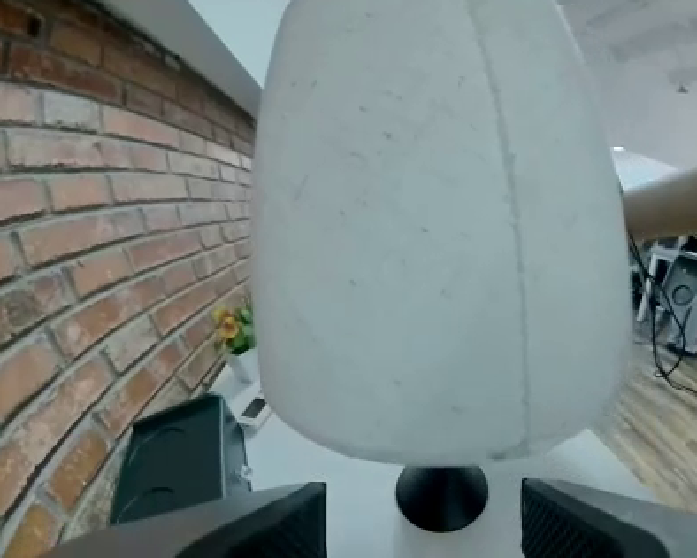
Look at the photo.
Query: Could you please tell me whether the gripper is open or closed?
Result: It is open.
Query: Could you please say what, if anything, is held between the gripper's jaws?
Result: Nothing appears to be held.
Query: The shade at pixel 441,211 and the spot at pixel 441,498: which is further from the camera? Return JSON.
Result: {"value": "spot at pixel 441,498"}
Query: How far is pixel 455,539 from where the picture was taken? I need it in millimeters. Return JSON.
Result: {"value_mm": 157}
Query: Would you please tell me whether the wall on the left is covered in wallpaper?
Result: No, it is brick.
